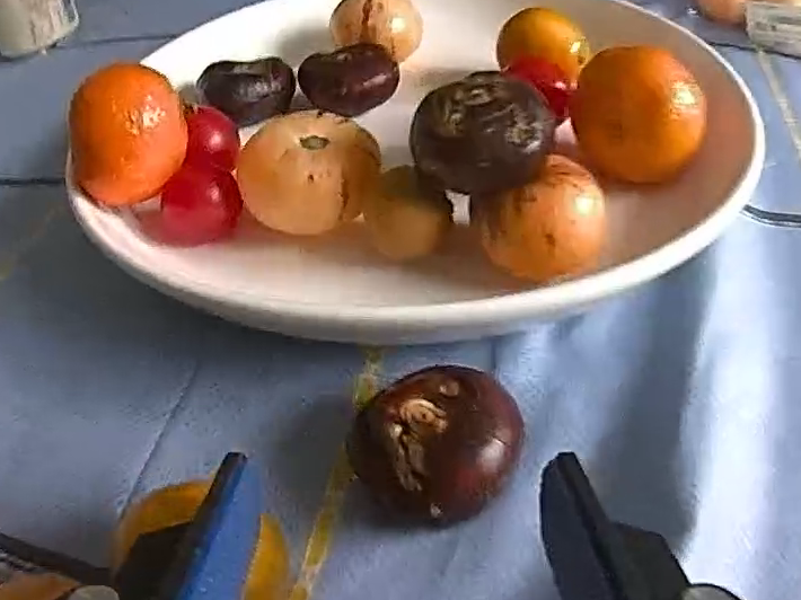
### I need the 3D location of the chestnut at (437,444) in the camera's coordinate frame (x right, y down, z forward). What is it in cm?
(0.9, 3.3, 15.4)

